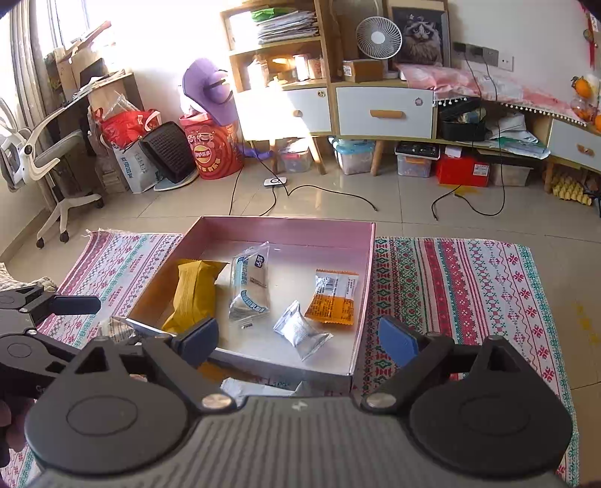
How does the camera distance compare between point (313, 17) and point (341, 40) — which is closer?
point (313, 17)

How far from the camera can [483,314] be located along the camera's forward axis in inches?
10.17

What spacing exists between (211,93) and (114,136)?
0.651m

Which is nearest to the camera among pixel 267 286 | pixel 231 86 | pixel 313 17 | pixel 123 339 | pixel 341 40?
pixel 123 339

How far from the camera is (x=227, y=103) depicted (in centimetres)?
108.6

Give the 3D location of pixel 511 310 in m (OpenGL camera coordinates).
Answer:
(0.249, -0.064, -0.251)

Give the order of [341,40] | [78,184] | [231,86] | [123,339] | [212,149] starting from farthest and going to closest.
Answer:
1. [78,184]
2. [212,149]
3. [231,86]
4. [341,40]
5. [123,339]

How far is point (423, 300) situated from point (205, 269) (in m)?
0.253

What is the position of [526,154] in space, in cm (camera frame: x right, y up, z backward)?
(88.5, 39.2, -75.8)

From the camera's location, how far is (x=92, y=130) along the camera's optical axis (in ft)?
3.796

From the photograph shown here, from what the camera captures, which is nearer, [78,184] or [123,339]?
[123,339]

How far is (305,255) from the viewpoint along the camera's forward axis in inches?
14.43

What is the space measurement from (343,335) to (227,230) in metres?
0.229

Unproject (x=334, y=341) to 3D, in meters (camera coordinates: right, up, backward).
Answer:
(0.036, -0.086, -0.269)

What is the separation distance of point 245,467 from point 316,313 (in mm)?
249

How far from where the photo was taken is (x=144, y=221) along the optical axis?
1177 mm

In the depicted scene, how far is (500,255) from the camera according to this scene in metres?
0.309

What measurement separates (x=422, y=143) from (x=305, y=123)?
0.478m

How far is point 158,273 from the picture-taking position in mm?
322

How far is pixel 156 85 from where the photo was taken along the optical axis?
4.084 feet

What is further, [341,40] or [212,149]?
[212,149]

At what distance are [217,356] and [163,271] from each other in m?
0.153

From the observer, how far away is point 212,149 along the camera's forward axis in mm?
1224
